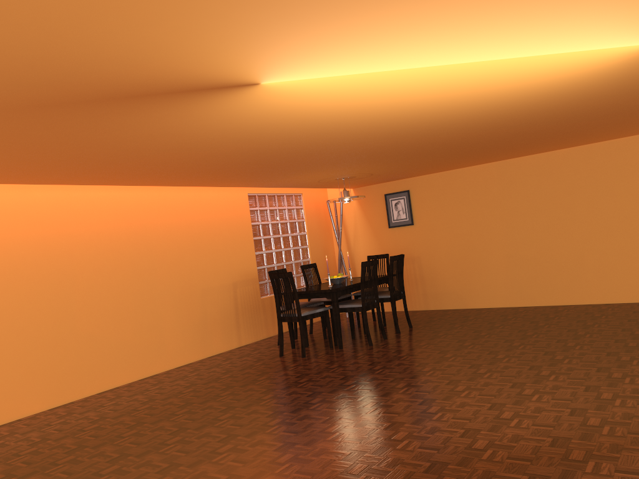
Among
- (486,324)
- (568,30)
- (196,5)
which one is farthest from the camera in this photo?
(486,324)

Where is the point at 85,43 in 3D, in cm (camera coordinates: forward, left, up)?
(166, 70, 59)

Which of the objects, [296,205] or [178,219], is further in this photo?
[296,205]

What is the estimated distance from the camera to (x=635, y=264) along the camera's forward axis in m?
5.73

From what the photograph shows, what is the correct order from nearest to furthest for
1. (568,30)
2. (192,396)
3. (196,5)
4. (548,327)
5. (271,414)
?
(196,5), (568,30), (271,414), (192,396), (548,327)

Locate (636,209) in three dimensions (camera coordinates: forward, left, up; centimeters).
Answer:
(569, -326, 31)

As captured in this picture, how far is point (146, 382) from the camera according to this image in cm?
488

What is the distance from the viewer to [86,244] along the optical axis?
15.6ft

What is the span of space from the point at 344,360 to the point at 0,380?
8.72 feet

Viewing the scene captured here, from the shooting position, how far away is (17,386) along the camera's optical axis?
4.18 metres

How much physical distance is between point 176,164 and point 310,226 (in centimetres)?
364

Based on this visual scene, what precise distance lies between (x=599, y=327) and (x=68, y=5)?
477cm

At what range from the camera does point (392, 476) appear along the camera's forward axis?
7.76 feet

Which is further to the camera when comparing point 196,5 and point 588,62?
point 588,62

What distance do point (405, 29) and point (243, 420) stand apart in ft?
8.25

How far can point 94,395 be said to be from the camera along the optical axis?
4.63 metres

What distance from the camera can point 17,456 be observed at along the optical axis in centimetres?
329

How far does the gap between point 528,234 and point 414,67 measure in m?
4.51

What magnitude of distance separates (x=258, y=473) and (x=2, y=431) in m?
2.35

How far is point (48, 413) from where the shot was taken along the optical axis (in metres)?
4.23

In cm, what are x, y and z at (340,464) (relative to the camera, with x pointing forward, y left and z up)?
(257, -10, -104)

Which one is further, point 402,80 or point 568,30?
point 402,80

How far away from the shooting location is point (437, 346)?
191 inches
